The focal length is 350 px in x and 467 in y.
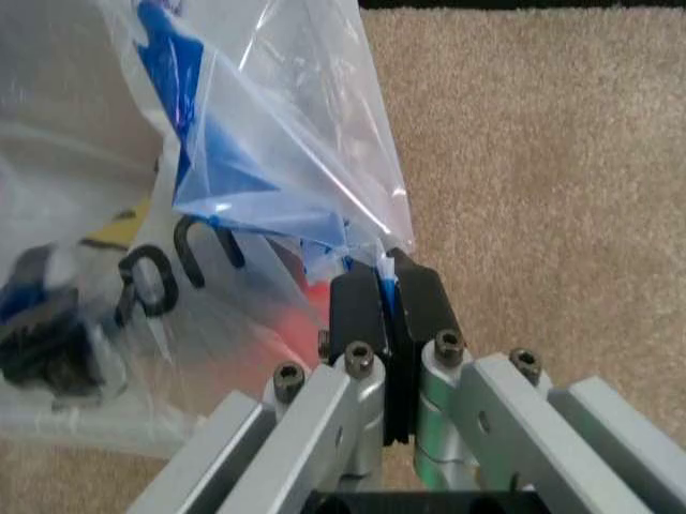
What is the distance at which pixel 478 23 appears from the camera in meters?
0.45

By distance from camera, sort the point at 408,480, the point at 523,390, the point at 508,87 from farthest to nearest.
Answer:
1. the point at 508,87
2. the point at 408,480
3. the point at 523,390

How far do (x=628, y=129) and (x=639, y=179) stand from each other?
0.152ft

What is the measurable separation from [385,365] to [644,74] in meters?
0.47

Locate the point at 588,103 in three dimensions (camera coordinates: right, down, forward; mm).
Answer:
(284, -135, 388)

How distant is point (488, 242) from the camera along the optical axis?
1.227 feet

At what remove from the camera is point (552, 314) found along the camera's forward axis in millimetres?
342

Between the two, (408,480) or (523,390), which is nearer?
(523,390)

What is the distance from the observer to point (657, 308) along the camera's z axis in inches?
12.68

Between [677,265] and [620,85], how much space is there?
6.40 inches

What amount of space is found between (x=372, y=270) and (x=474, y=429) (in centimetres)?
5.4

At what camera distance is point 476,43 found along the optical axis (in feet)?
1.45

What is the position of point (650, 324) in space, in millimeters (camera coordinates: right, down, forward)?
(292, 44, 320)

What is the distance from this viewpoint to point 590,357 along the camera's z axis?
325mm

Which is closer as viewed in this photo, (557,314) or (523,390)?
(523,390)

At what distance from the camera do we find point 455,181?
40.1 cm

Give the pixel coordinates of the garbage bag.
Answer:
(279,140)

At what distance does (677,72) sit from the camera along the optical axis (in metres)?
0.37
